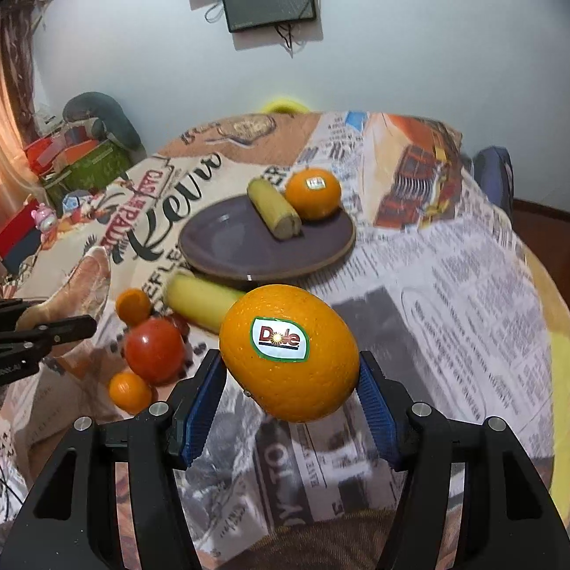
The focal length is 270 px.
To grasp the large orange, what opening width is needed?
roughly 2.1 in

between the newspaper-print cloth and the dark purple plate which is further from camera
the dark purple plate

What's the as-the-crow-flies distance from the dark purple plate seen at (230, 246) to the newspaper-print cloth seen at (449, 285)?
roughly 9.0 in

